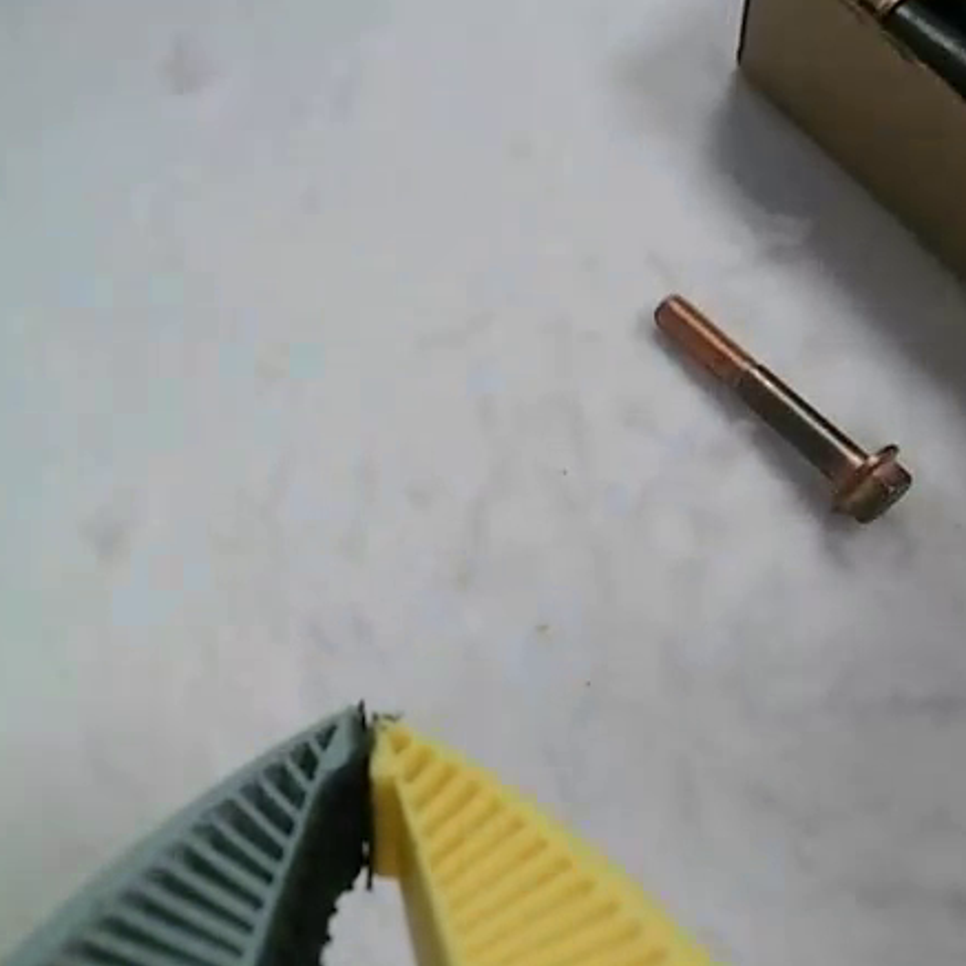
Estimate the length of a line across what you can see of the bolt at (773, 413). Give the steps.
Physical span ≈ 6.8 cm
Opposite edges: (663, 336), (898, 501)
Apparent span = √((898 - 663)² + (501 - 336)²) = 287 px
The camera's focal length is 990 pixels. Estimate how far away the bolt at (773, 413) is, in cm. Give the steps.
Depth = focal length · physical span / apparent span = 990 · 6.8 / 287 = 23.5 cm
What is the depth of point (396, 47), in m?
0.286
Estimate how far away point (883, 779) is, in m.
0.218
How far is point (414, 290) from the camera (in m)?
0.266
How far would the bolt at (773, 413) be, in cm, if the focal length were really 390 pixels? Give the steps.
Depth = focal length · physical span / apparent span = 390 · 6.8 / 287 = 9.2 cm
